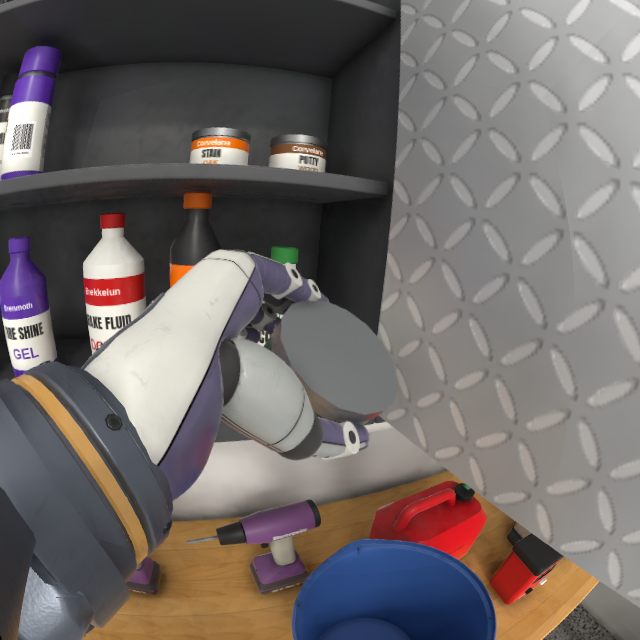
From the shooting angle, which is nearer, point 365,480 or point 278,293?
point 278,293

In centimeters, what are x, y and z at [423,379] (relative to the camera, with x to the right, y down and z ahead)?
(9.2, 5.3, 27.6)

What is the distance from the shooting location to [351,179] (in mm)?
315

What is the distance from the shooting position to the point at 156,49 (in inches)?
12.83

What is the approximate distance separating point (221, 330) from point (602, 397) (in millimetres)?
206

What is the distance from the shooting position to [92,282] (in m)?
0.30

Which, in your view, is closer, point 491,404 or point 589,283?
point 589,283

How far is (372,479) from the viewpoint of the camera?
33.41 inches

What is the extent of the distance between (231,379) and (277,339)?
0.07 m

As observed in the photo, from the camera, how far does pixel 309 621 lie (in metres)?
0.35

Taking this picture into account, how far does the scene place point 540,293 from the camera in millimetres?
175

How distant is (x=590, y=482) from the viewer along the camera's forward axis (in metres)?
0.14

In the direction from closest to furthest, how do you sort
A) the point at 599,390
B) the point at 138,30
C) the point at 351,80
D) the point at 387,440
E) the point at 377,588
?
the point at 599,390 < the point at 138,30 < the point at 351,80 < the point at 377,588 < the point at 387,440

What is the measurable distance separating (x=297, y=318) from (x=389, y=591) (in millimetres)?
569

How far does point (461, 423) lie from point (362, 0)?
1.522 feet

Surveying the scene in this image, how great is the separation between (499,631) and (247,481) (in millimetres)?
697

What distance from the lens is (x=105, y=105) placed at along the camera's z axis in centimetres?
36.6

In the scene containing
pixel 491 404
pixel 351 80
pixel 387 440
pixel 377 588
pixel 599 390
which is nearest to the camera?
pixel 599 390

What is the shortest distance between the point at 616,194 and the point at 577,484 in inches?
7.08

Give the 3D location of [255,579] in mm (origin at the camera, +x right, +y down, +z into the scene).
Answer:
(-133, 534, 510)

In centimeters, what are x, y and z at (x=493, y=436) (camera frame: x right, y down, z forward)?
(13.1, 8.8, 21.0)

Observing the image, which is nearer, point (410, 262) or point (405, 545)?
point (410, 262)

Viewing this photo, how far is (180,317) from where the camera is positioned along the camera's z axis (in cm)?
9.0
